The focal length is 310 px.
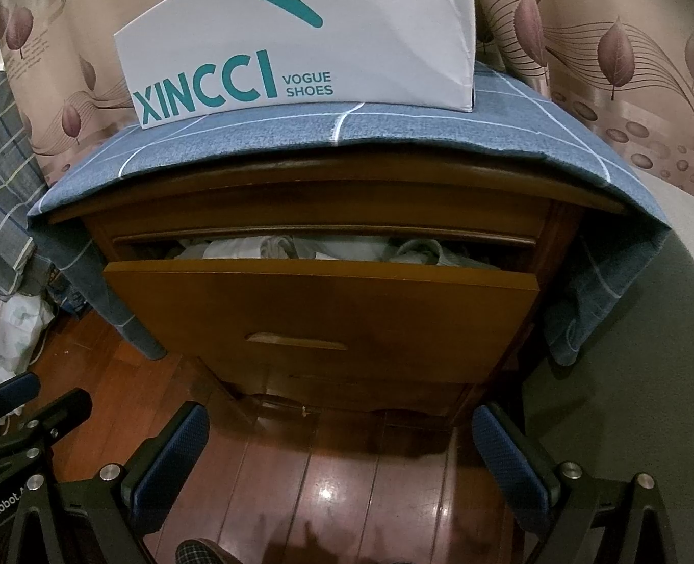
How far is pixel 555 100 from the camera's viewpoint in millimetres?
344

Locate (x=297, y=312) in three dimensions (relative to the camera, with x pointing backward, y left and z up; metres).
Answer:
(-0.246, 0.040, -0.024)

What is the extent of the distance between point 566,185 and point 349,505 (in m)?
0.51

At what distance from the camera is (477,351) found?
26.5 cm

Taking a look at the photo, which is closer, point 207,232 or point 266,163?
point 266,163

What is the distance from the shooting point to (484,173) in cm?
13.9

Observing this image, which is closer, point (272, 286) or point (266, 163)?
point (266, 163)

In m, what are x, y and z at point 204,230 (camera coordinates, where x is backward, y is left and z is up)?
(-0.243, 0.119, 0.046)

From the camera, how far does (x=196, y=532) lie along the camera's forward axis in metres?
0.37

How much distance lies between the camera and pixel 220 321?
0.894ft

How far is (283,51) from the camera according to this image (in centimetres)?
15.9

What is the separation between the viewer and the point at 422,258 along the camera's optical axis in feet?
0.77

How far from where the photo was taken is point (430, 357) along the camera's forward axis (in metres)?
0.28

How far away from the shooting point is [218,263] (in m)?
0.22

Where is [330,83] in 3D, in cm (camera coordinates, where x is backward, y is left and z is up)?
(-17.0, 1.0, 12.7)

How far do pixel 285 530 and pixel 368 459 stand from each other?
0.19 metres

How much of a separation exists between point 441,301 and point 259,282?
13.1 centimetres

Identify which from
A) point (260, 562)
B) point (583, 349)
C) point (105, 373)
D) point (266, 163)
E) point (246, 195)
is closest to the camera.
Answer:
point (266, 163)

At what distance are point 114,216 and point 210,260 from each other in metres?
0.12

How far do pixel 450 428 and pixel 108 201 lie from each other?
0.58 metres

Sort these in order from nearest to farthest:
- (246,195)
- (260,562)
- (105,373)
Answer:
1. (246,195)
2. (260,562)
3. (105,373)

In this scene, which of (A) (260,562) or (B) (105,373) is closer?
(A) (260,562)

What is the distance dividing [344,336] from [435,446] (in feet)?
1.15
